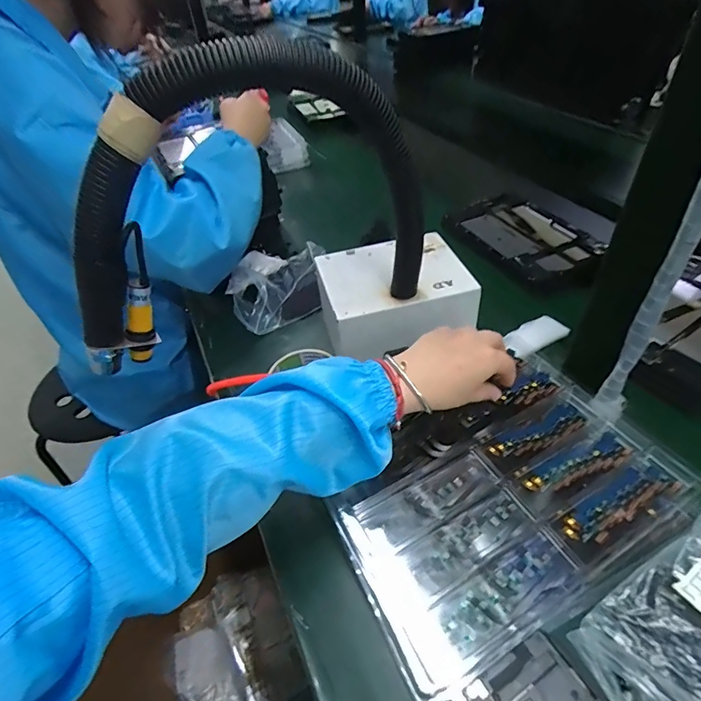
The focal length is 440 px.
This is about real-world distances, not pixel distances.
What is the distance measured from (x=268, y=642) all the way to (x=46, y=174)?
0.856 meters

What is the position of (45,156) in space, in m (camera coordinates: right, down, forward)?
(-0.393, -0.250, 0.573)

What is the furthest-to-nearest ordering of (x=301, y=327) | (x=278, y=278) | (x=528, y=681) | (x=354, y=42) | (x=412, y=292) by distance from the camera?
(x=354, y=42), (x=278, y=278), (x=301, y=327), (x=412, y=292), (x=528, y=681)

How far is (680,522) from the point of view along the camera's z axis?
34.5 cm

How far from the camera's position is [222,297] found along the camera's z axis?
0.732 meters

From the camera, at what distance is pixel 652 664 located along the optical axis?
0.291 metres

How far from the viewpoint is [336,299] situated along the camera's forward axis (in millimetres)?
471

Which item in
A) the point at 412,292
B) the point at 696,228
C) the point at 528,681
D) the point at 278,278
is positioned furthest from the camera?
the point at 278,278

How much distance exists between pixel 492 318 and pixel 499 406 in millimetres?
248

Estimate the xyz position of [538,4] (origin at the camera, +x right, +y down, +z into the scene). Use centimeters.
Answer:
(61.9, -113.8, 144.7)

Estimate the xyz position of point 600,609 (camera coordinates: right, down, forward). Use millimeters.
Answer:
(184, 190, 318)

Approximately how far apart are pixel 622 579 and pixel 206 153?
64.5 centimetres

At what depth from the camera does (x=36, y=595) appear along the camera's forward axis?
0.689 feet

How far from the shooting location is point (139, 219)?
20.36 inches

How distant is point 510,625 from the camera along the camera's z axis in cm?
29.9

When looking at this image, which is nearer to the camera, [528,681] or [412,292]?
[528,681]

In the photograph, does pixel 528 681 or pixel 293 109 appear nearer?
pixel 528 681

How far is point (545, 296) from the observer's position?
2.021 ft

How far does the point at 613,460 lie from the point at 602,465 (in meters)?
0.012

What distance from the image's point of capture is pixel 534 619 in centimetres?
30.0

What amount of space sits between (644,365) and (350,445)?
0.353m

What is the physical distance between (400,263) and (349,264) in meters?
0.097

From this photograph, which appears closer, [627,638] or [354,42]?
[627,638]
